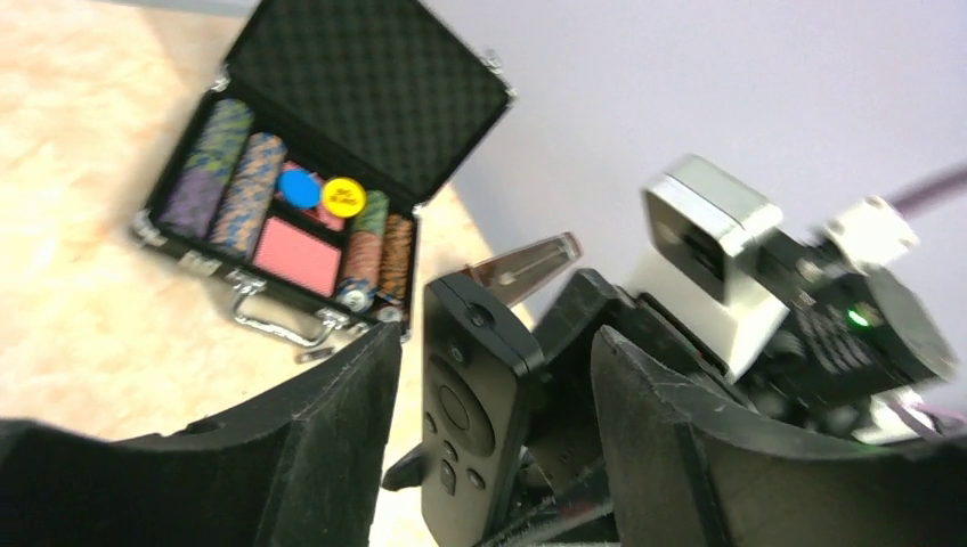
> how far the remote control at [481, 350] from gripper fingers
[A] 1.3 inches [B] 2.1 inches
A
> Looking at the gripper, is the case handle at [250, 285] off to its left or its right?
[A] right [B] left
B
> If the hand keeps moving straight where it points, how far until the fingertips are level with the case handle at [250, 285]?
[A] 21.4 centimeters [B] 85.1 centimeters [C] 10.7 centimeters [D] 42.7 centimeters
A
